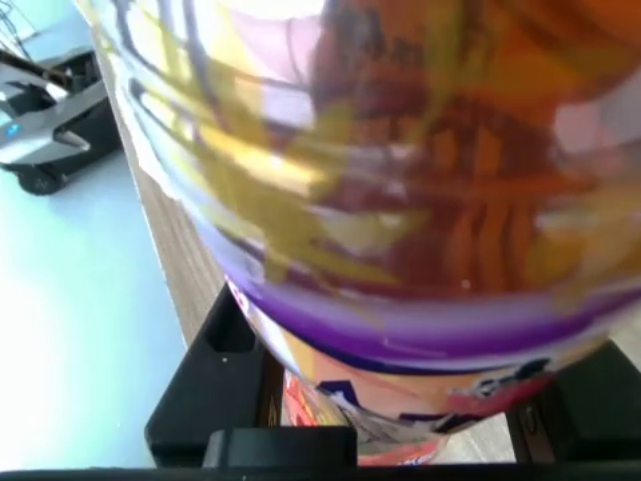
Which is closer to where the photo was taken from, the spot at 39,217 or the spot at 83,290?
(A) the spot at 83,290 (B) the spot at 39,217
(A) the spot at 83,290
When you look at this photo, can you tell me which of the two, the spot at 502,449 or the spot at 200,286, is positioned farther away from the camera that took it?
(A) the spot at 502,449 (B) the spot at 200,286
(B) the spot at 200,286
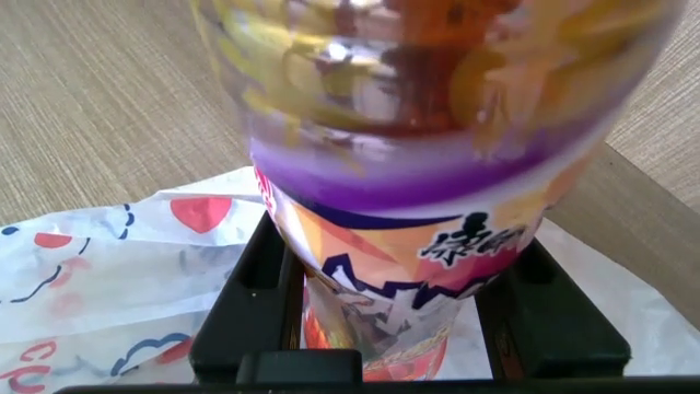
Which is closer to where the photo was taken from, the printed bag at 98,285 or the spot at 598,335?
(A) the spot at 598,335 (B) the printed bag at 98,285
(A) the spot at 598,335
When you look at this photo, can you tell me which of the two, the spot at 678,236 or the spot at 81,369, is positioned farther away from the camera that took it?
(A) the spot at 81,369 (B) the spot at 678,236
(B) the spot at 678,236
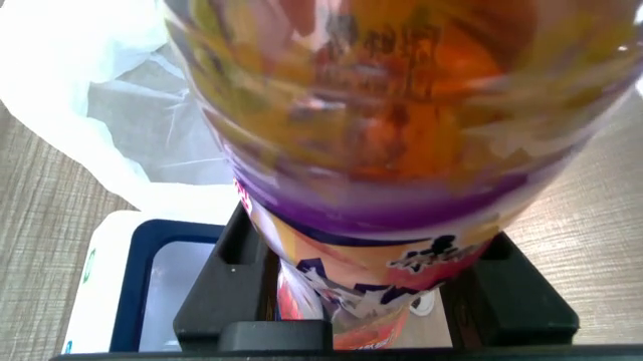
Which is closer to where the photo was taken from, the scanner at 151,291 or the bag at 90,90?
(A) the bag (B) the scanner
(B) the scanner
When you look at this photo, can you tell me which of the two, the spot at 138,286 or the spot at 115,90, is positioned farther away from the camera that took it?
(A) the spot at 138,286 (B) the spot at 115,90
(B) the spot at 115,90
